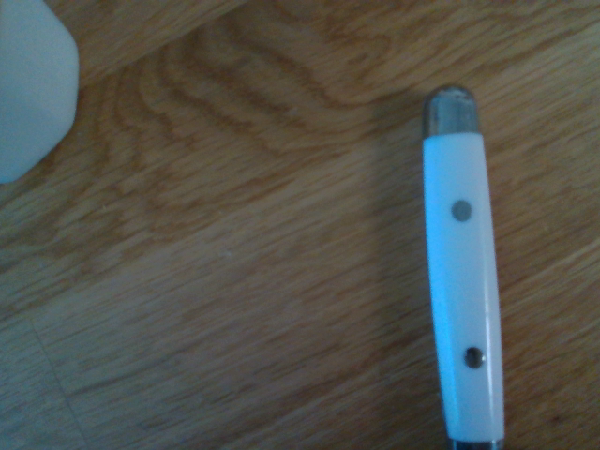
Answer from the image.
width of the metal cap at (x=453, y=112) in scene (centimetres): 1.2
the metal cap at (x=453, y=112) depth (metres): 0.143
